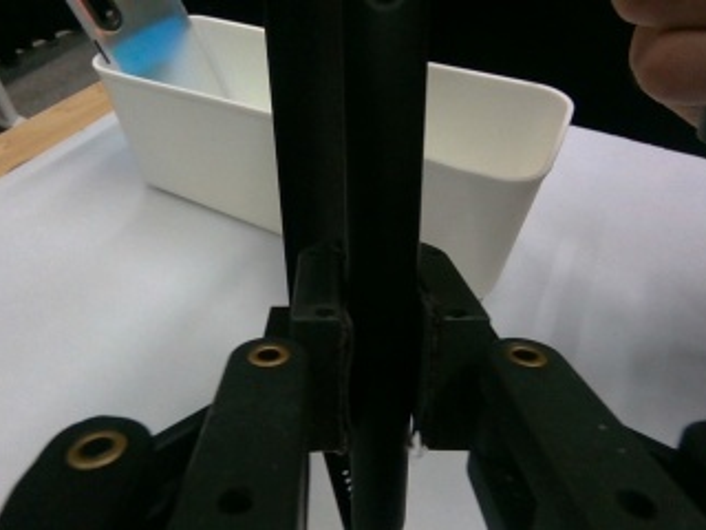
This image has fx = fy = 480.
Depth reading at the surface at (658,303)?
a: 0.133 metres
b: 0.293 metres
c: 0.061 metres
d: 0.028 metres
b
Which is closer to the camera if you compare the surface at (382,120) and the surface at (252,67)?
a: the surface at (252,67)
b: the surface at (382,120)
b
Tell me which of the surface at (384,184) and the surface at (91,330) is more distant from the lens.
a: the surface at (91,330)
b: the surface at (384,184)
a
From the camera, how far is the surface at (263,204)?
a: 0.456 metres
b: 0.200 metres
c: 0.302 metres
c
